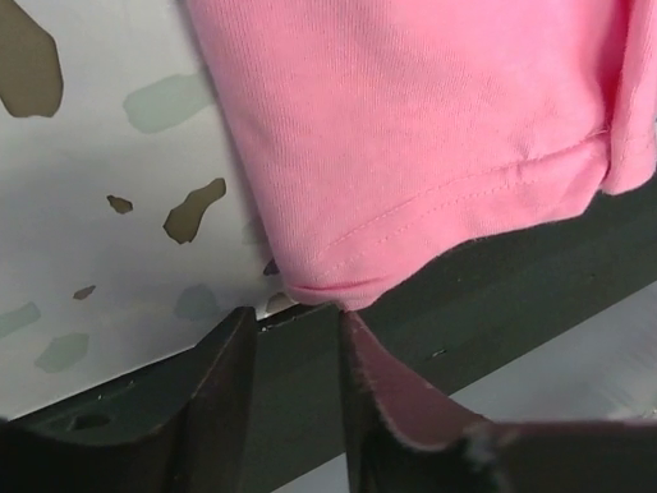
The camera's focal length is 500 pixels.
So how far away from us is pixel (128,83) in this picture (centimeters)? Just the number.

9.1

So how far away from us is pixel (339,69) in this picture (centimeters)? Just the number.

10.4

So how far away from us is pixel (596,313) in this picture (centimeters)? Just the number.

30.2

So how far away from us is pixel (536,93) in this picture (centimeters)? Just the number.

12.9

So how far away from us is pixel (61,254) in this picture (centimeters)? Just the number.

10.6

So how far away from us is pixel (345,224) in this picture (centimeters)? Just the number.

12.8

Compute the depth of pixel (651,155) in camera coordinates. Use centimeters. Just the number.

14.4

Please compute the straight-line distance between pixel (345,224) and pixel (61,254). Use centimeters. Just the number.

6.6

